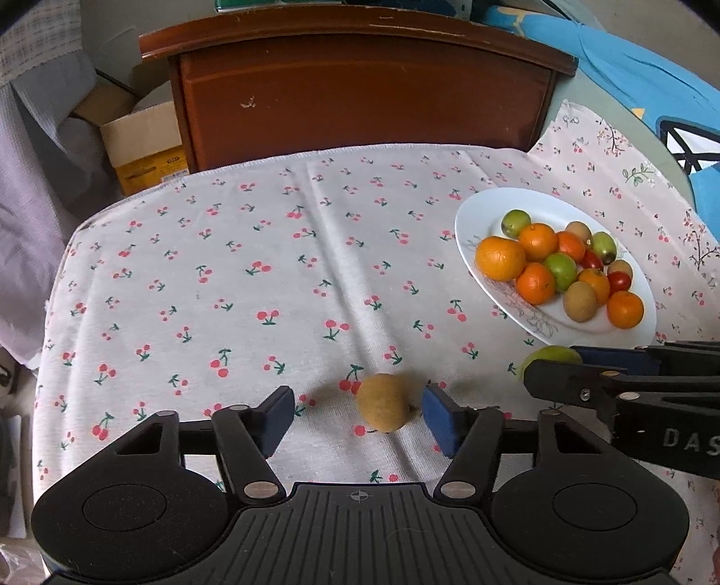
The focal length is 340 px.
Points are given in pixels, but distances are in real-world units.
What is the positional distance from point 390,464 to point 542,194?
0.304 m

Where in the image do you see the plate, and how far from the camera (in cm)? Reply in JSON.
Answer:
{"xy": [468, 216], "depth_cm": 26.4}

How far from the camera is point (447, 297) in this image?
0.739 feet

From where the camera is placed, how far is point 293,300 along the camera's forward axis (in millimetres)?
215

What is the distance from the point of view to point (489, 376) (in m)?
0.188

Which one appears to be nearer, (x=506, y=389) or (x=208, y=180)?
(x=506, y=389)

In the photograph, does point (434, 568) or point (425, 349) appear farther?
point (425, 349)

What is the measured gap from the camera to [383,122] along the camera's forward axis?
327mm

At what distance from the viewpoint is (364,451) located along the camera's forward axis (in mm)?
159

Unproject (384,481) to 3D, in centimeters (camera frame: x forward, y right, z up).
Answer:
(14.9, 1.1, -8.3)

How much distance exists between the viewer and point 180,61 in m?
0.211

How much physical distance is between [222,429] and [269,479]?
2.7 centimetres

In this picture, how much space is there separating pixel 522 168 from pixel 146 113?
495 mm

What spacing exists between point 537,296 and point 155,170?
504 millimetres

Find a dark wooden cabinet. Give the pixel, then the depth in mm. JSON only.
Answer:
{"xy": [360, 90], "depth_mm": 288}

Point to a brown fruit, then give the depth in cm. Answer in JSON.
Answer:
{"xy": [385, 402], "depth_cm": 15.5}

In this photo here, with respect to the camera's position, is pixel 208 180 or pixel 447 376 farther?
pixel 208 180

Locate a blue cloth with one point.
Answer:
(652,90)

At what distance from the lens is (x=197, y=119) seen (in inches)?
10.25

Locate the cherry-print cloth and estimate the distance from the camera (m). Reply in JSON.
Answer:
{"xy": [269, 269], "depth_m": 0.231}

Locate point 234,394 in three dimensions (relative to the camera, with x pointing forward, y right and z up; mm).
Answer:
(172, -70, -46)

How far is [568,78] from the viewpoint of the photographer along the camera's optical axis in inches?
12.06

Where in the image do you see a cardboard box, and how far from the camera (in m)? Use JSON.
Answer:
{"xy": [139, 144], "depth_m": 0.342}
